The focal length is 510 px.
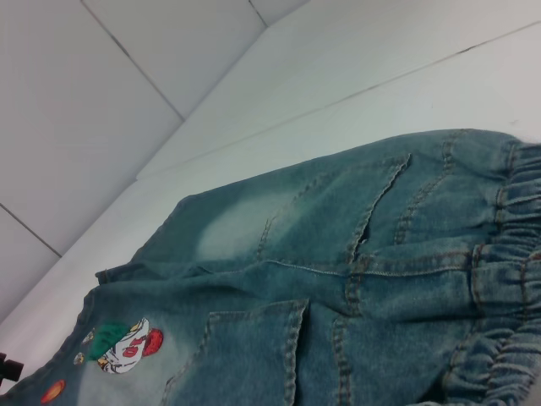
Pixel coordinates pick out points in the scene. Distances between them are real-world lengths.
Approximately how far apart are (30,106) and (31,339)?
0.43 metres

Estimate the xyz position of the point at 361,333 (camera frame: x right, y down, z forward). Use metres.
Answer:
(0.049, 0.074, 0.296)

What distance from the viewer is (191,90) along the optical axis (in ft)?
3.77

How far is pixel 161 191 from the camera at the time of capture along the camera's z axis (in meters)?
0.84

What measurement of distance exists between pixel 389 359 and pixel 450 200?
11.2 centimetres

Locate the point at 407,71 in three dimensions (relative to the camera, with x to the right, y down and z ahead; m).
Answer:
(0.144, -0.145, 0.561)

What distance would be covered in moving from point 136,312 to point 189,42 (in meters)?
0.79

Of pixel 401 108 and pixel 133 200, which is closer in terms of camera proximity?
pixel 401 108

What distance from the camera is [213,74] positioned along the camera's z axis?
119.5 centimetres

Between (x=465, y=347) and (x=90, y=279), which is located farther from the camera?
(x=90, y=279)

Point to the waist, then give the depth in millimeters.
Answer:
(507,280), 255 millimeters

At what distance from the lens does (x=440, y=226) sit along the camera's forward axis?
313mm

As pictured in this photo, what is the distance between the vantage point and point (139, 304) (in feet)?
1.72

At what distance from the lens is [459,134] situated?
0.38 metres

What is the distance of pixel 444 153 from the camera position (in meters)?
0.38

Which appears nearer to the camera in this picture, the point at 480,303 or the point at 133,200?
the point at 480,303

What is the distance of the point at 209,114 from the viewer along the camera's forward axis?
3.394 feet

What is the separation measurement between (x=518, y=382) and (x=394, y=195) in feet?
0.60
